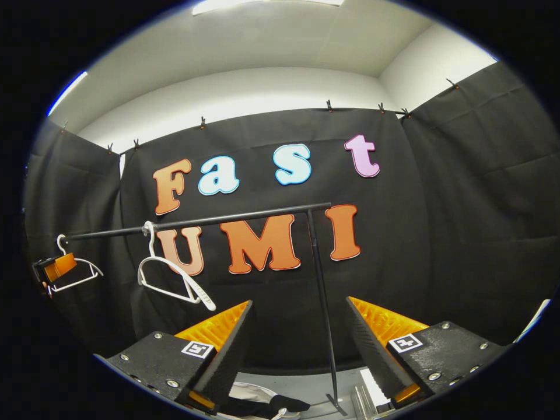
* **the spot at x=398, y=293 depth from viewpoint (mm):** 867
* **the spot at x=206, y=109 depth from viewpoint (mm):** 1350
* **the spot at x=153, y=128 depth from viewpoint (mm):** 1326
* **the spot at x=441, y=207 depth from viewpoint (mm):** 826
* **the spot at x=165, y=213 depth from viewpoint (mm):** 978
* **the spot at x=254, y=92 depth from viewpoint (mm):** 1380
